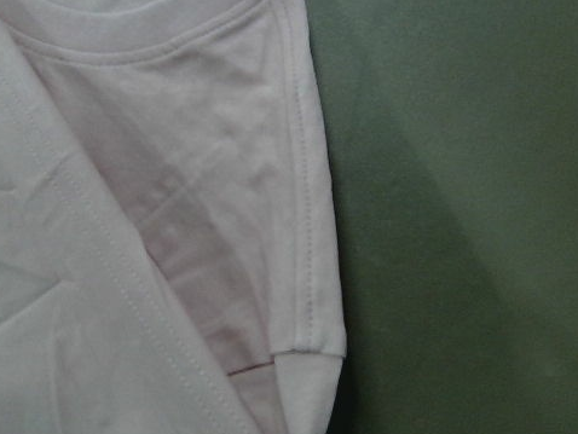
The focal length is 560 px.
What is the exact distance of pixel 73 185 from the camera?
0.668 feet

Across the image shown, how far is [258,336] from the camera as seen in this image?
20.0cm

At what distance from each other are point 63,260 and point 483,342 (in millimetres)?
155

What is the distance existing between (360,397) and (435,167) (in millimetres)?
84

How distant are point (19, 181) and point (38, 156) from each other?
1.5 centimetres

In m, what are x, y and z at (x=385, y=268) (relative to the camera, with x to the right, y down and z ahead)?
(0.033, 0.018, 0.199)

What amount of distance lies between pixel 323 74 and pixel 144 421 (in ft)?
0.462

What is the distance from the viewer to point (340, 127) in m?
0.202

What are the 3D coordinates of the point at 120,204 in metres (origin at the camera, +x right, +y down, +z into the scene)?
(-0.066, -0.005, 0.216)

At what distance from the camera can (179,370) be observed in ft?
0.577

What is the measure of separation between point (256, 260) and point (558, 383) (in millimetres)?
108

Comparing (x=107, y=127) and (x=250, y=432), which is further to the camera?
(x=107, y=127)

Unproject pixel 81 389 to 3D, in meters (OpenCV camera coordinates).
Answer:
(-0.078, 0.065, 0.209)

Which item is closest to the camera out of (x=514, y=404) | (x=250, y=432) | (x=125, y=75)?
(x=250, y=432)

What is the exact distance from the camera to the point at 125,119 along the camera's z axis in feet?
0.705

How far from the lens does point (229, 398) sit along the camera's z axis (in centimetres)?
17.1

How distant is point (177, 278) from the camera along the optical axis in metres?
0.210

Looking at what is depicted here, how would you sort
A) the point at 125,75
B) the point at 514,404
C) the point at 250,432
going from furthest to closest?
the point at 125,75 > the point at 514,404 > the point at 250,432

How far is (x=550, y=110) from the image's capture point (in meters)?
0.195

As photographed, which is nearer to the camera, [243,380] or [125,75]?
[243,380]

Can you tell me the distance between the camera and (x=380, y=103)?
0.201 meters

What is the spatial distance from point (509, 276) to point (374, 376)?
57 mm

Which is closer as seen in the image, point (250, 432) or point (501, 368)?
point (250, 432)
